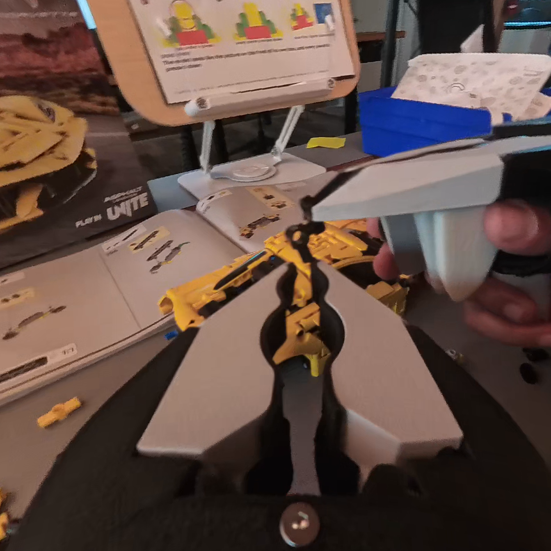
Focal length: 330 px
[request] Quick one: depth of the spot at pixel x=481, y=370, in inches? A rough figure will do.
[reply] 9 inches
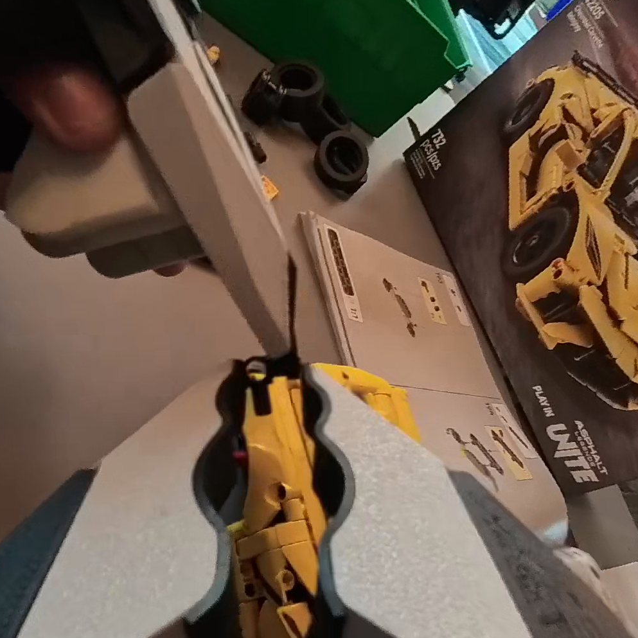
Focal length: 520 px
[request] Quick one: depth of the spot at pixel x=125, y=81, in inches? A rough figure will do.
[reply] 5 inches
